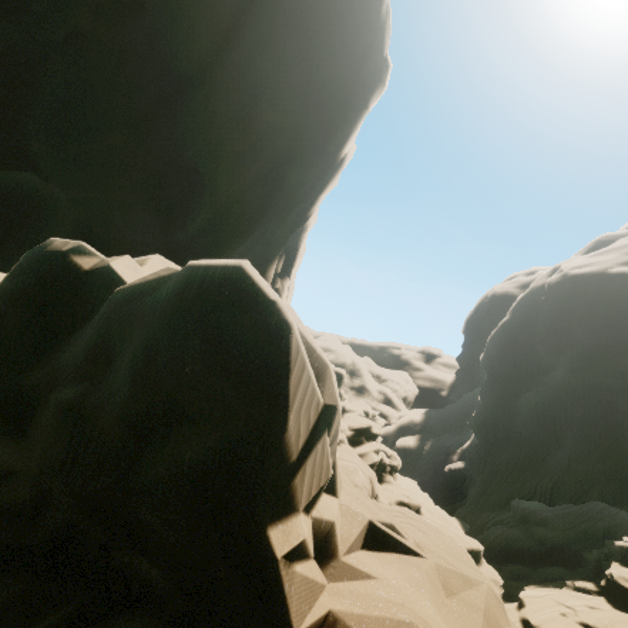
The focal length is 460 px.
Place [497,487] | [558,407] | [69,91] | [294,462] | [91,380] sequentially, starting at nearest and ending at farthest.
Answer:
[294,462]
[91,380]
[69,91]
[558,407]
[497,487]

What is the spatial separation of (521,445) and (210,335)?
49597mm

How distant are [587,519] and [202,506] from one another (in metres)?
31.1

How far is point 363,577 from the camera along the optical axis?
3.59 m

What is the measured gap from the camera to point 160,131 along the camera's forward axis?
17696 millimetres

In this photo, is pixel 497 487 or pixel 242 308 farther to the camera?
pixel 497 487

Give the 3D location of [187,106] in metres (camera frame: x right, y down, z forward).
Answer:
(-4.59, -7.40, 17.67)

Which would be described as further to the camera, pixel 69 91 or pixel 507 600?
pixel 507 600

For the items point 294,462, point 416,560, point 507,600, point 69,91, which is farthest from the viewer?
point 507,600

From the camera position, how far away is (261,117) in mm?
19896

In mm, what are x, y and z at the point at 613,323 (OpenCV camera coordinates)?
(24155, 1008, 36502)

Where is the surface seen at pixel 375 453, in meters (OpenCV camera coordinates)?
(1.80, 4.15, 12.94)

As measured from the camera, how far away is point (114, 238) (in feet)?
67.8

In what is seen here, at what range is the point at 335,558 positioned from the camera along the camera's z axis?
3.59 meters

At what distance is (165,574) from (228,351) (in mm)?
2091

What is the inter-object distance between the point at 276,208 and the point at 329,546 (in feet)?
68.5

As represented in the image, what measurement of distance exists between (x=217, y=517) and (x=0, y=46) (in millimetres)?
19520

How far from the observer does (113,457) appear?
10.1 ft

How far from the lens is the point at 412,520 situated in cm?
571

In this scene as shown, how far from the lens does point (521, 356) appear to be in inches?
2001

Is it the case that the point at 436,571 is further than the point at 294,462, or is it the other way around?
the point at 436,571

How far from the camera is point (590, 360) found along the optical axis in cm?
3615

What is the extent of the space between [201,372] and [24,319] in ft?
11.2
